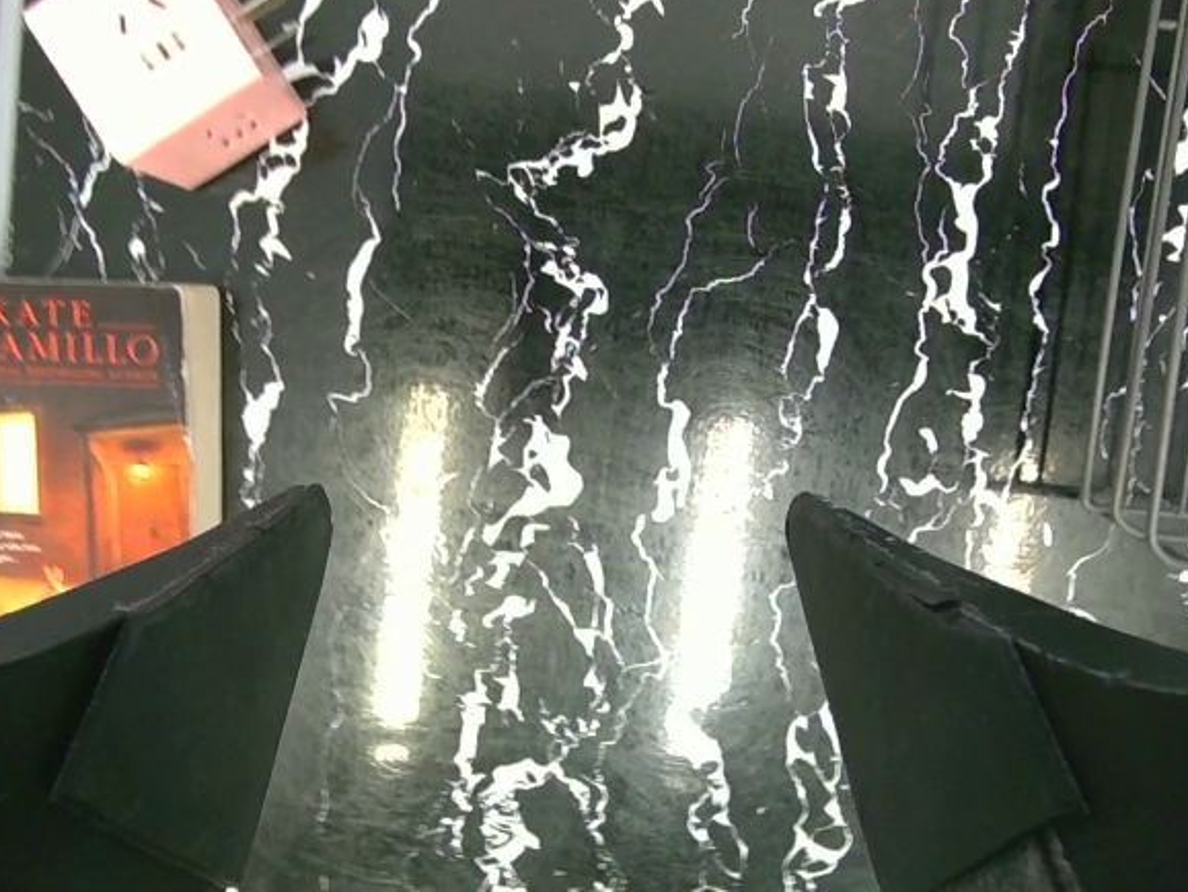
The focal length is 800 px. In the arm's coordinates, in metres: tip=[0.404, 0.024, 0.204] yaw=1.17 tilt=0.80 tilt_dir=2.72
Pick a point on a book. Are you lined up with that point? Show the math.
Book: at (62, 397)
Going straight down, the gripper lands at: (551, 419)
Error right in the picture ≈ -0.196 m
Error up in the picture ≈ 0.007 m
Picture right, in the arm's axes = (cos(yaw), sin(yaw)) = (cos(1.17), sin(1.17)) = (0.390, 0.921)
Picture up, in the arm's axes = (-sin(yaw), cos(yaw)) = (-0.921, 0.390)
Move = error right · picture right + error up · picture up = -0.196 · (0.390, 0.921) + 0.007 · (-0.921, 0.390) = (-0.083, -0.178) m
Goal = tip + move = (0.404, 0.024) + (-0.083, -0.178) = (0.321, -0.154) m
Length of the move = √((-0.083)² + (-0.178)²) = 0.196 m
Lined up (within 0.02 m)? 0.196 ≥ 0.02, so no
